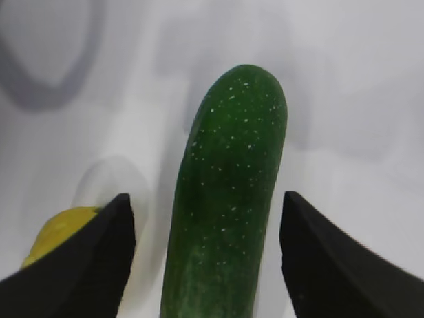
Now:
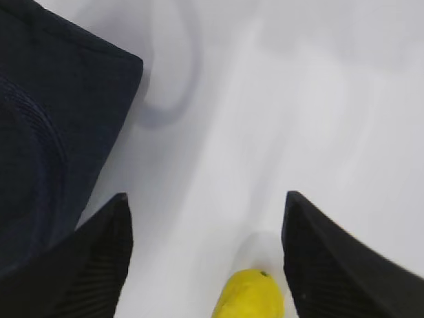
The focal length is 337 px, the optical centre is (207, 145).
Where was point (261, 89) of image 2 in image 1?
out of view
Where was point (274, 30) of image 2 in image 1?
out of view
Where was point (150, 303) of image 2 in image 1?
out of view
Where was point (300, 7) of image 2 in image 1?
out of view
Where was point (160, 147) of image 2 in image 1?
out of view
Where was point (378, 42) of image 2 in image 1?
out of view
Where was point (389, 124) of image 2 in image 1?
[265, 2]
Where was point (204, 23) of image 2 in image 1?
out of view
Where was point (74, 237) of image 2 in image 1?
on the gripper
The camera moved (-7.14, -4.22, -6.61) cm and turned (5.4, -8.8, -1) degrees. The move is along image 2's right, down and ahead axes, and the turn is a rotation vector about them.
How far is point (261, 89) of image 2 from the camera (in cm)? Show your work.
In image 1: out of view, so can't triangulate
Depth by eye ≈ 28.0 cm
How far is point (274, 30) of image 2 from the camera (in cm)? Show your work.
In image 1: out of view, so can't triangulate
Depth by eye ≈ 28.5 cm
